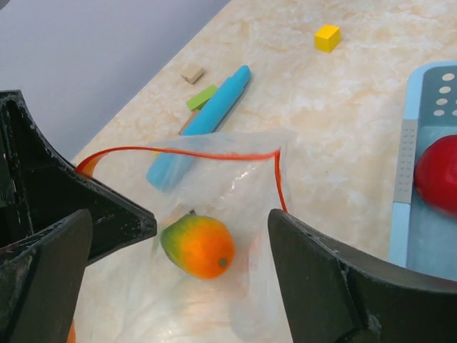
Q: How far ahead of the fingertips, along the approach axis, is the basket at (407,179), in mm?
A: 69 mm
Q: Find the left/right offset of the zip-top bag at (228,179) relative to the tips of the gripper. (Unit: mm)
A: Right 58 mm
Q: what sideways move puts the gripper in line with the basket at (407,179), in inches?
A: Right 6.8 in
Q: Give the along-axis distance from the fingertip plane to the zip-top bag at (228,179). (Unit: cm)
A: 18.1 cm
